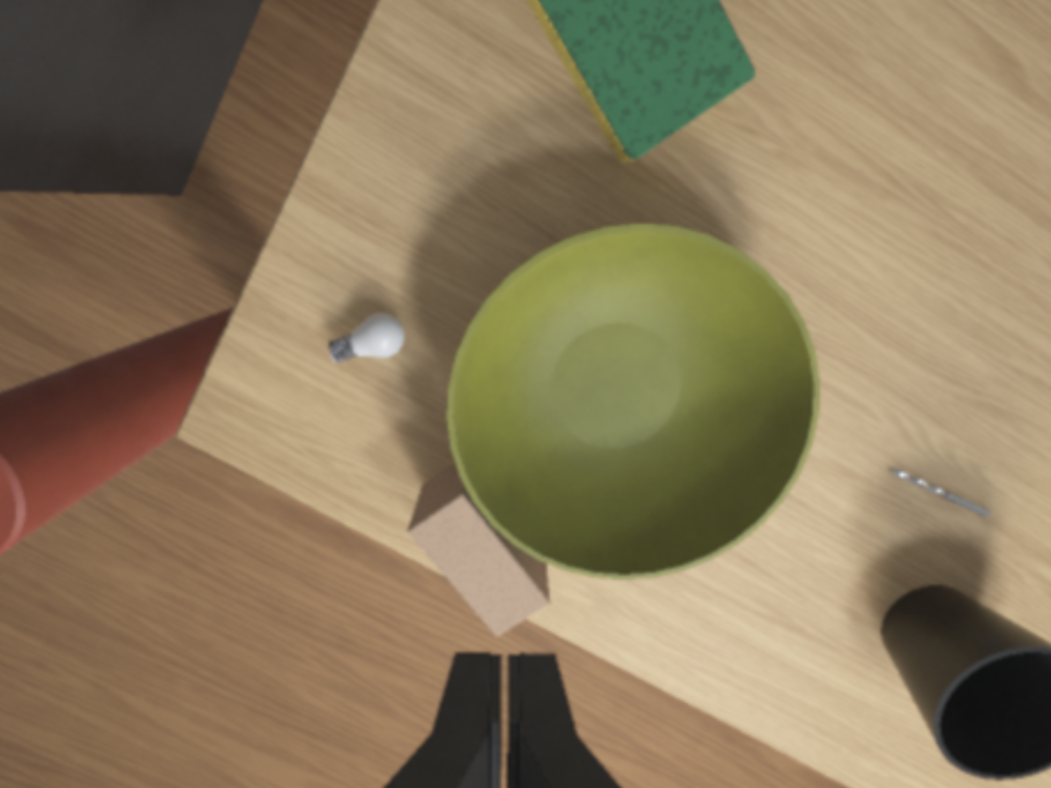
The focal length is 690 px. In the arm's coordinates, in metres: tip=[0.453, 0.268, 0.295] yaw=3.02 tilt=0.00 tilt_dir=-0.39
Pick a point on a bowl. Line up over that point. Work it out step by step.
Bowl: pixel (634, 403)
Going straight down, the gripper lands at: (510, 363)
Gap right in the picture ~ 0.072 m
Gap up in the picture ~ -0.026 m
Picture right, in the arm's axes = (cos(yaw), sin(yaw)) = (cos(3.02), sin(3.02)) = (-0.993, 0.121)
Picture up, in the arm's axes = (-sin(yaw), cos(yaw)) = (-0.121, -0.993)
Move = gap right * picture right + gap up * picture up = 0.072 * (-0.993, 0.121) + (-0.026) * (-0.121, -0.993) = (-0.068, 0.035) m
Target = tip + move = (0.453, 0.268) + (-0.068, 0.035) = (0.385, 0.303) m
Length of the move = sqrt((-0.068)**2 + 0.035**2) = 0.076 m
Lined up before moving (within 0.02 m)? 0.076 >= 0.02, so no
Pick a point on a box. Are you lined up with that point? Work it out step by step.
Box: pixel (476, 555)
Going straight down, the gripper lands at: (510, 363)
Gap right in the picture ~ -0.017 m
Gap up in the picture ~ -0.094 m
Picture right, in the arm's axes = (cos(yaw), sin(yaw)) = (cos(3.02), sin(3.02)) = (-0.993, 0.121)
Picture up, in the arm's axes = (-sin(yaw), cos(yaw)) = (-0.121, -0.993)
Move = gap right * picture right + gap up * picture up = -0.017 * (-0.993, 0.121) + (-0.094) * (-0.121, -0.993) = (0.028, 0.091) m
Target = tip + move = (0.453, 0.268) + (0.028, 0.091) = (0.481, 0.359) m
Length of the move = sqrt(0.028**2 + 0.091**2) = 0.095 m
Lined up (within 0.02 m)? 0.095 >= 0.02, so no
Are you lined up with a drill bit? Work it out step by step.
Drill bit: pixel (945, 493)
Going straight down, the gripper lands at: (510, 363)
Gap right in the picture ~ 0.260 m
Gap up in the picture ~ -0.080 m
Picture right, in the arm's axes = (cos(yaw), sin(yaw)) = (cos(3.02), sin(3.02)) = (-0.993, 0.121)
Picture up, in the arm's axes = (-sin(yaw), cos(yaw)) = (-0.121, -0.993)
Move = gap right * picture right + gap up * picture up = 0.260 * (-0.993, 0.121) + (-0.080) * (-0.121, -0.993) = (-0.249, 0.111) m
Target = tip + move = (0.453, 0.268) + (-0.249, 0.111) = (0.204, 0.379) m
Length of the move = sqrt((-0.249)**2 + 0.111**2) = 0.273 m
Lined up (within 0.02 m)? 0.273 >= 0.02, so no
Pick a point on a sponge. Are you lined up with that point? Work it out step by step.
Sponge: pixel (634, 12)
Going straight down, the gripper lands at: (510, 363)
Gap right in the picture ~ 0.053 m
Gap up in the picture ~ 0.165 m
Picture right, in the arm's axes = (cos(yaw), sin(yaw)) = (cos(3.02), sin(3.02)) = (-0.993, 0.121)
Picture up, in the arm's axes = (-sin(yaw), cos(yaw)) = (-0.121, -0.993)
Move = gap right * picture right + gap up * picture up = 0.053 * (-0.993, 0.121) + 0.165 * (-0.121, -0.993) = (-0.073, -0.157) m
Target = tip + move = (0.453, 0.268) + (-0.073, -0.157) = (0.380, 0.111) m
Length of the move = sqrt((-0.073)**2 + (-0.157)**2) = 0.173 m
Lined up (within 0.02 m)? 0.173 >= 0.02, so no
